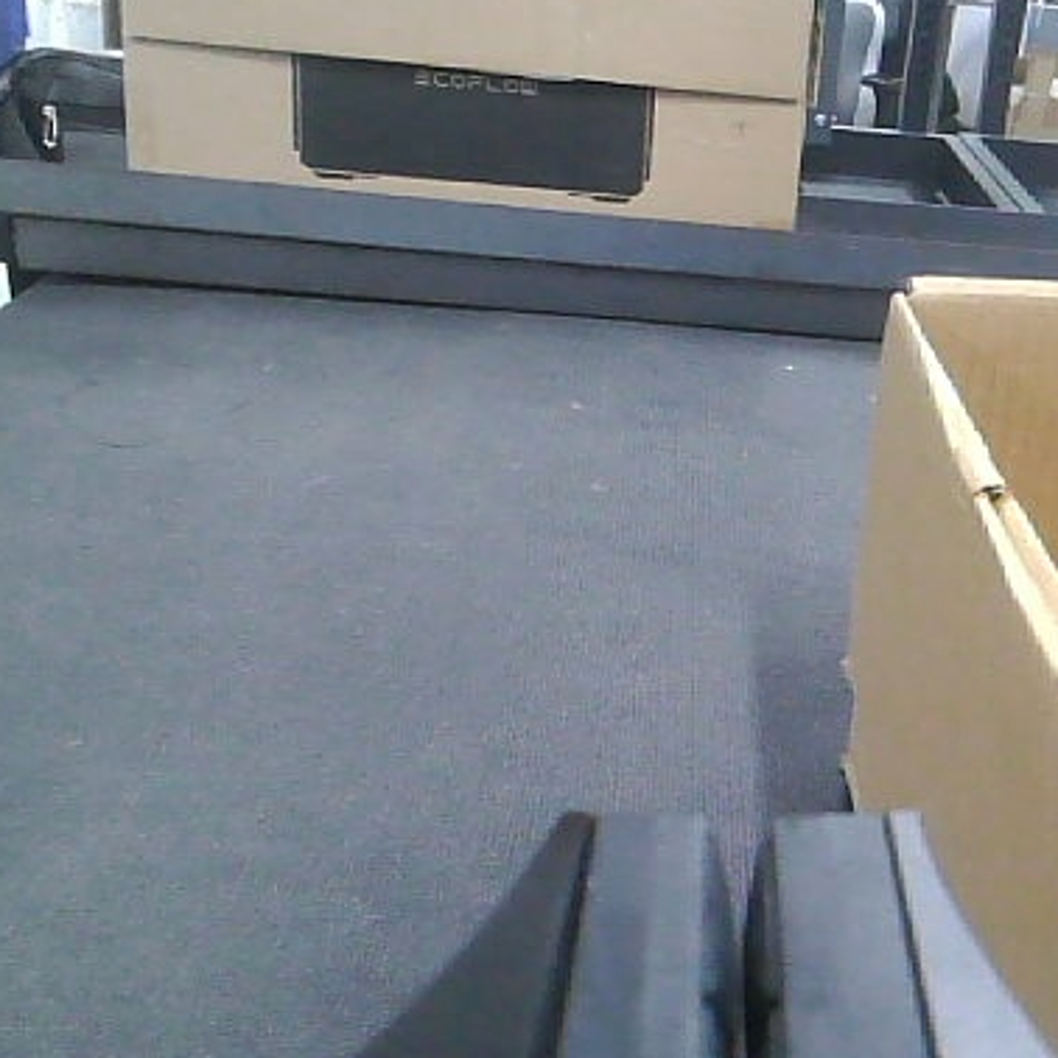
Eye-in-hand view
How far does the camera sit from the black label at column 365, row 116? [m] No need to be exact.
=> 0.97 metres
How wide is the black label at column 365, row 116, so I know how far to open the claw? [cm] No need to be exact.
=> 7 centimetres
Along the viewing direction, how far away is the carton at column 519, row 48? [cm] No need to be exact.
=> 96 centimetres
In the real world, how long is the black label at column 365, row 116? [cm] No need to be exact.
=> 25 centimetres
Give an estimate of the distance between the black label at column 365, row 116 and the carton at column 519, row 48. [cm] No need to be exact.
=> 12 centimetres
